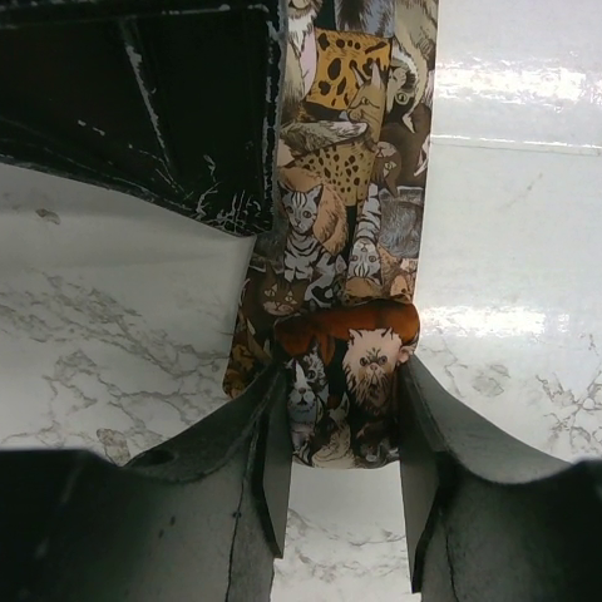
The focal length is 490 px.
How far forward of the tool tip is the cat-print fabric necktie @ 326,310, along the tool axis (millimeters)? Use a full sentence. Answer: Measured along the approach axis, the fingertips are short of the cat-print fabric necktie @ 326,310 by 5 millimeters.
